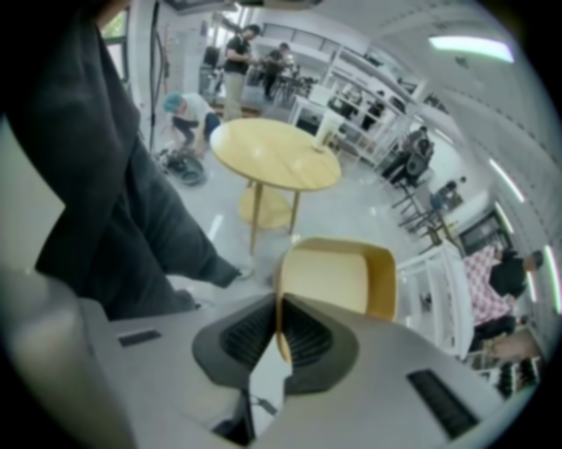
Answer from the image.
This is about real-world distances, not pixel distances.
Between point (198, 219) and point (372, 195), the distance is 2.60 meters.
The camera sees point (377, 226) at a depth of 1.64 meters.
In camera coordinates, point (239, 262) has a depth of 0.96 meters.
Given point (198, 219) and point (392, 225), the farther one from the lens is point (392, 225).
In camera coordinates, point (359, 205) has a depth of 1.74 meters.
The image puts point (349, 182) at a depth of 1.99 meters.
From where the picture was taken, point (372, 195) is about 2.05 meters away.
